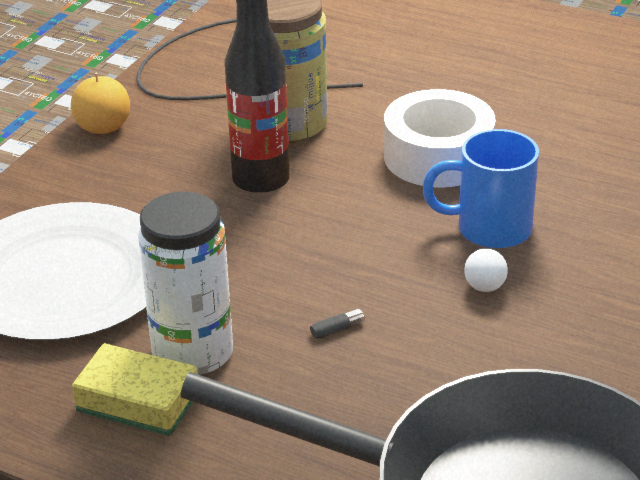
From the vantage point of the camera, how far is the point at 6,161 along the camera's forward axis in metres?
2.990

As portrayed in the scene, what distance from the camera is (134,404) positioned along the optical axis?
119.3 centimetres

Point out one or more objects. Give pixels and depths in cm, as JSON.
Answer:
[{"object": "mug", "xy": [491, 192], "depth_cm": 136.3}]

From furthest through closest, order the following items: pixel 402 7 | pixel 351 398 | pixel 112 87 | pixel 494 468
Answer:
pixel 402 7 > pixel 112 87 > pixel 351 398 > pixel 494 468

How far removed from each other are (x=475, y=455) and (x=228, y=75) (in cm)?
46.9

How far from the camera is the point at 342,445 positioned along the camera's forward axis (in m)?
1.127

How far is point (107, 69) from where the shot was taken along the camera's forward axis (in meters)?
3.286

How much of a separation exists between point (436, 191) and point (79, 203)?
0.361 meters

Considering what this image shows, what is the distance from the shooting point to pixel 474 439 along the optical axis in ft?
3.890

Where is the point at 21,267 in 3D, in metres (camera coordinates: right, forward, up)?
(-0.286, 1.383, -0.026)

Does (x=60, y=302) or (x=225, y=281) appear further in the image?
(x=60, y=302)

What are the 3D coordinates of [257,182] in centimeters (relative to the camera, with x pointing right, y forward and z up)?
(-6.4, 147.6, 5.9)

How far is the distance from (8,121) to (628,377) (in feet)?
6.963

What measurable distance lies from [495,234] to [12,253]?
0.467m

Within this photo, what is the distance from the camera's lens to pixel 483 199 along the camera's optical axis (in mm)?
1371

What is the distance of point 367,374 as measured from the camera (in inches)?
49.52

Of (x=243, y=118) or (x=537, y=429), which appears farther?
(x=243, y=118)

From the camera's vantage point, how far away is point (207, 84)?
1660mm
